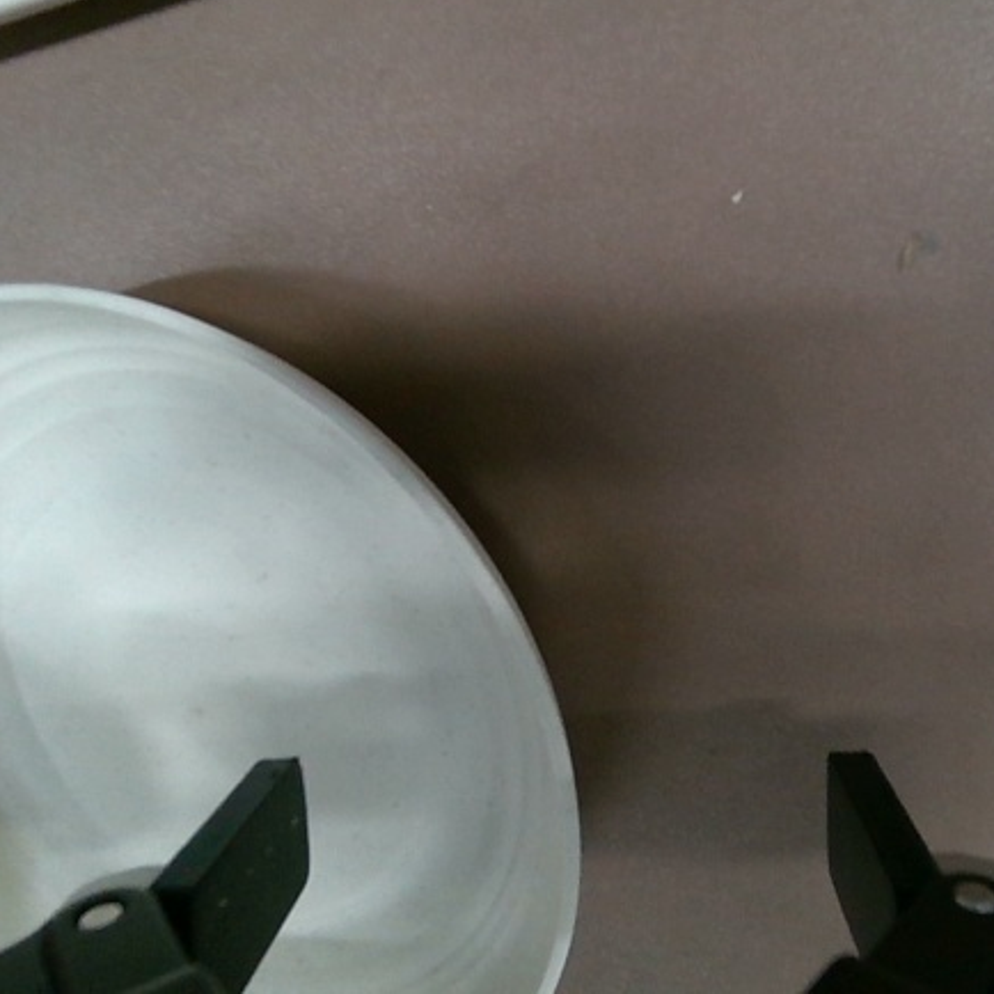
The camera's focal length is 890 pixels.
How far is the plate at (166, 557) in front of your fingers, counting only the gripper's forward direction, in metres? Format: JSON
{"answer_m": 0.035}
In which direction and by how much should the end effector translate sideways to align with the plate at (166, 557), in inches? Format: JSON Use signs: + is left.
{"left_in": 3.6}
